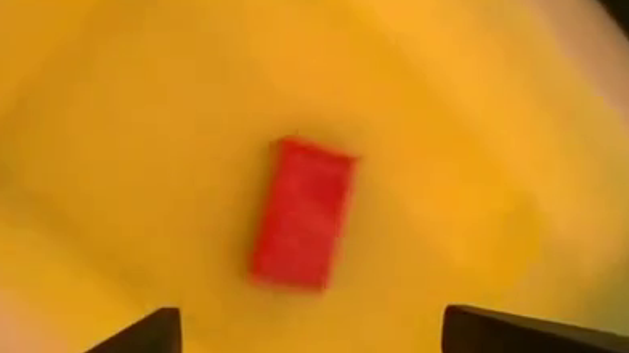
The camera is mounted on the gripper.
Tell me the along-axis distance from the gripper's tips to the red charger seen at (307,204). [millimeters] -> 118 millimeters
